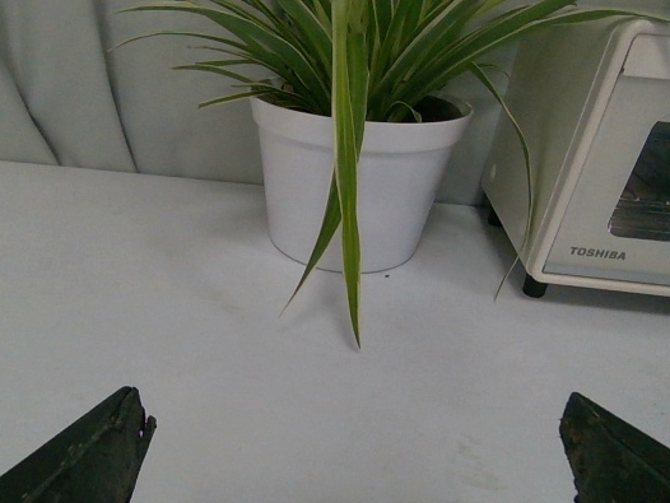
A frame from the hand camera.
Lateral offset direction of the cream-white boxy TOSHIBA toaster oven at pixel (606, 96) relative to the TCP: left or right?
right
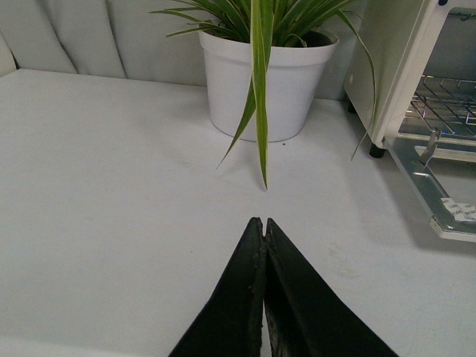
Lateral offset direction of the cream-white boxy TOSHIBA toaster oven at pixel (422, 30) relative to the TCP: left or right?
right
